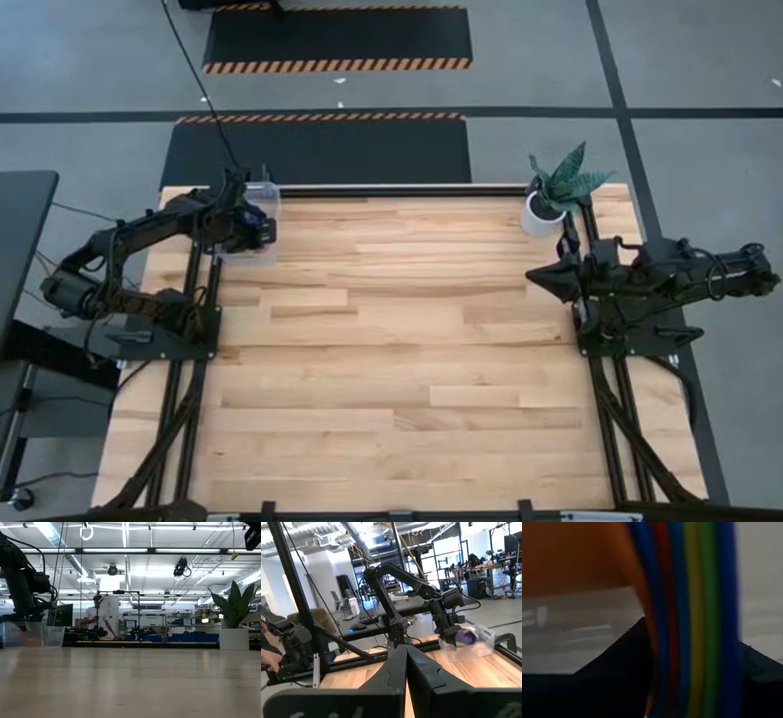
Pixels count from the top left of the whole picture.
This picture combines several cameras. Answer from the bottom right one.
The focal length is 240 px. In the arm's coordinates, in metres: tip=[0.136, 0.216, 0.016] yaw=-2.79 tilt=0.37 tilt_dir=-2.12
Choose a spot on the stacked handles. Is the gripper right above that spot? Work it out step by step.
Stacked handles: pixel (691, 602)
Going straight down, the gripper lands at: (656, 615)
Error right in the picture ~ -0.007 m, ignoring height (the point only appears right of the landing spot because of the viewpoint)
Error up in the picture ~ 0.019 m
Picture right, in the arm's axes = (cos(yaw), sin(yaw)) = (cos(-2.79), sin(-2.79)) = (-0.939, -0.344)
Picture up, in the arm's axes = (-sin(yaw), cos(yaw)) = (0.344, -0.939)
Move = error right * picture right + error up * picture up = -0.007 * (-0.939, -0.344) + 0.019 * (0.344, -0.939) = (0.013, -0.015) m
New position = tip + move = (0.136, 0.216) + (0.013, -0.015) = (0.149, 0.201) m
Length of the move = sqrt(0.013**2 + (-0.015)**2) = 0.01985 m
Lined up (within 0.02 m)? 0.01985 < 0.02, so yes
